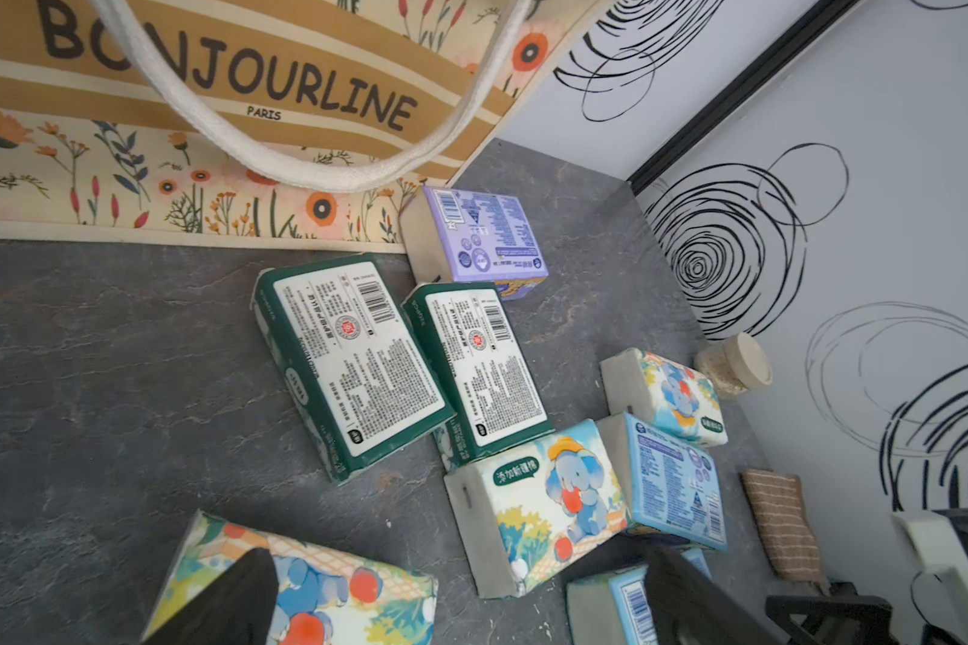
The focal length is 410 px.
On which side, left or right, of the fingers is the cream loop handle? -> left
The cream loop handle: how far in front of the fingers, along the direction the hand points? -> around 7.3 inches
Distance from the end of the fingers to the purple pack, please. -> around 12.6 inches
